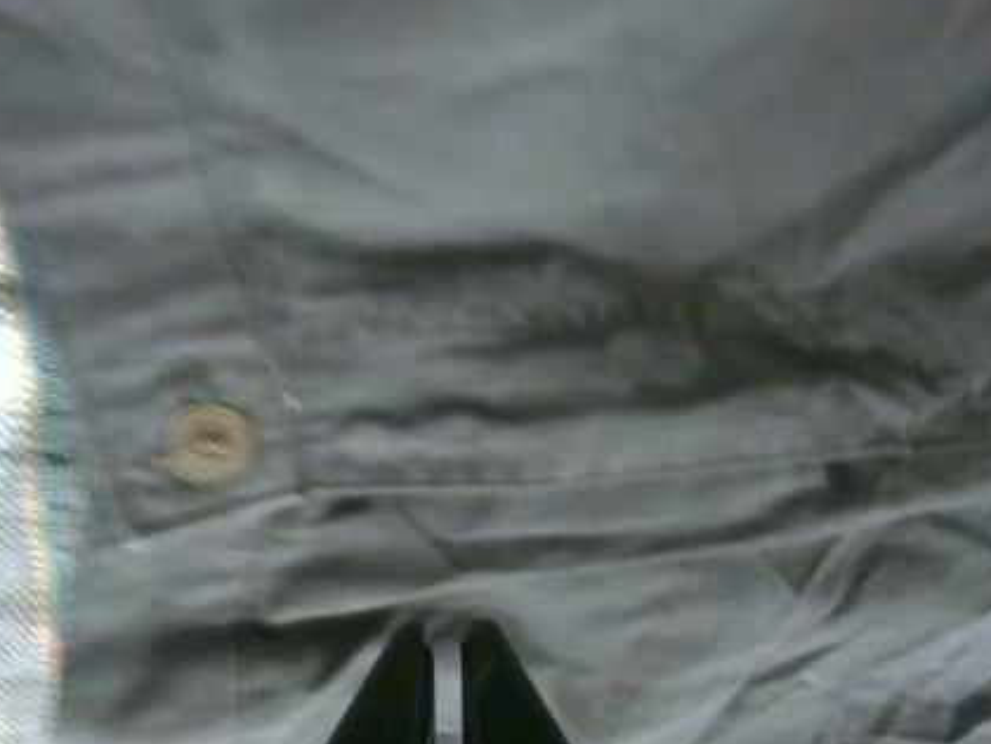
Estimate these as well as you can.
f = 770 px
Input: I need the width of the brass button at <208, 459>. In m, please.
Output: 0.018 metres
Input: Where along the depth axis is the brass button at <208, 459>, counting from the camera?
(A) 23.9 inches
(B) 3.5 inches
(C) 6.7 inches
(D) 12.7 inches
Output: C
